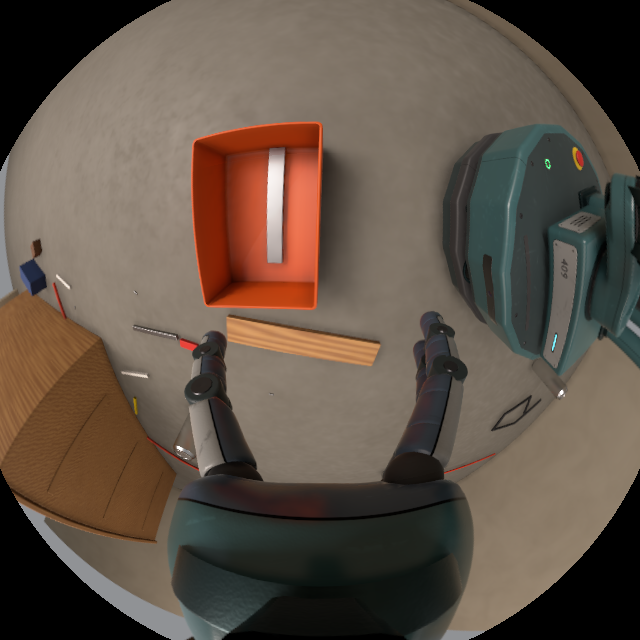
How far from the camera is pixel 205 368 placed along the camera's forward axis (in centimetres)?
8.4

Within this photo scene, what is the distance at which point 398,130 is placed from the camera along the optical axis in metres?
0.311

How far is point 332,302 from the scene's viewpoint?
519 millimetres

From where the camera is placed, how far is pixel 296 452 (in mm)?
906

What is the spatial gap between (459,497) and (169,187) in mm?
648

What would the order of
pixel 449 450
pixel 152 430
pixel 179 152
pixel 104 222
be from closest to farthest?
1. pixel 449 450
2. pixel 179 152
3. pixel 104 222
4. pixel 152 430

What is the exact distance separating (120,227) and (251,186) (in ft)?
1.508

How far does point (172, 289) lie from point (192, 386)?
22.76 inches

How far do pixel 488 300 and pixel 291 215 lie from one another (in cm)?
42.5

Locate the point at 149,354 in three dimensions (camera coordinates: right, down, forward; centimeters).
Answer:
(-65.7, 13.3, 62.8)

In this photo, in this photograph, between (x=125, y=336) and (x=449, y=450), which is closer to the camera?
(x=449, y=450)

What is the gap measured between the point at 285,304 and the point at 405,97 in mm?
554

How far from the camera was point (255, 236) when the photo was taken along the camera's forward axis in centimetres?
43.7

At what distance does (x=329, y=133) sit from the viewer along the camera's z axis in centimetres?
32.6

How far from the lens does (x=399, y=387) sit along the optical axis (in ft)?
2.182

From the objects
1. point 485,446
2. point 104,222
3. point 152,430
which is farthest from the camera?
point 485,446

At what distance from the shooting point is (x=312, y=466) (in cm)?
99.7

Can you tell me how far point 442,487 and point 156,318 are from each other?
76.4 centimetres

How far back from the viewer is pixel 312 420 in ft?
2.484

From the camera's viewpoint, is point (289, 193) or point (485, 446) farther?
point (485, 446)

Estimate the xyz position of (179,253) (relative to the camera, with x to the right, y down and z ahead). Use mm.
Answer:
(-368, -174, 454)

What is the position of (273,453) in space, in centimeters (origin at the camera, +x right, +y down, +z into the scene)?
(-23.8, 68.4, 92.5)

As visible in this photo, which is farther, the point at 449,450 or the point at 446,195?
the point at 446,195
